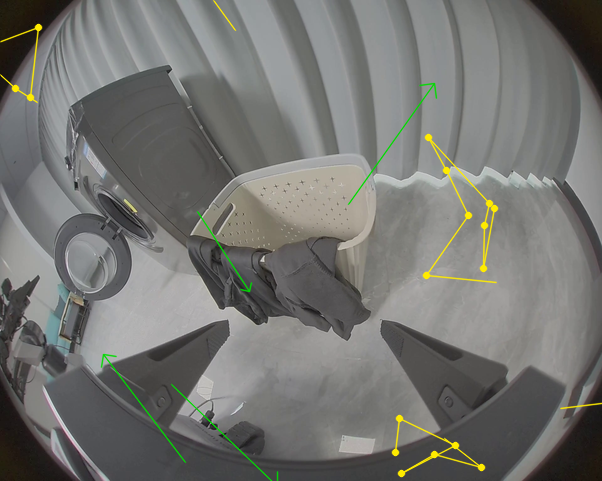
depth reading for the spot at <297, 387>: 14.1 inches
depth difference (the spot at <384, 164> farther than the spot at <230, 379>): 10.9 inches
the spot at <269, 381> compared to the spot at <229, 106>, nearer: The spot at <269, 381>
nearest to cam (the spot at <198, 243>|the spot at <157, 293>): The spot at <198, 243>
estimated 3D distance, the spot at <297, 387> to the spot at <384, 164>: 37.2 inches
